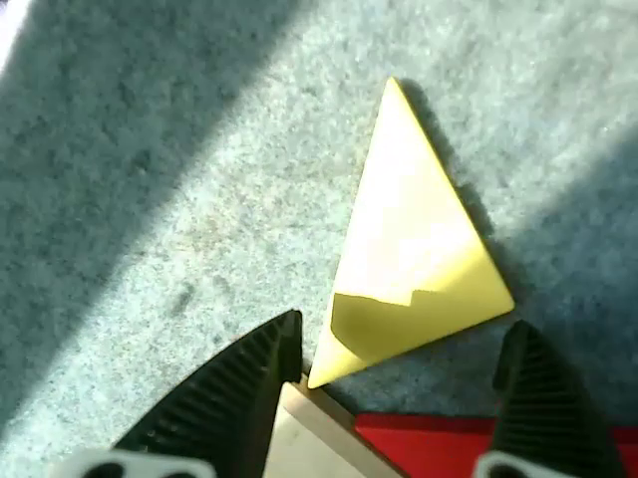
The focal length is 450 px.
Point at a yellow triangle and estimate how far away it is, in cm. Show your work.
Position in the image: (409, 249)
Endpoints: (347, 232), (497, 271)
Apparent span = √((497 - 347)² + (271 - 232)²) = 155 px
Actual span ≈ 4.3 cm
Distance from the camera = focal length · actual span / apparent span = 450 · 4.3 / 155 = 12.5 cm
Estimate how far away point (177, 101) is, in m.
0.132
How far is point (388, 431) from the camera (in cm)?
14.2
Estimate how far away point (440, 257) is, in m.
0.126
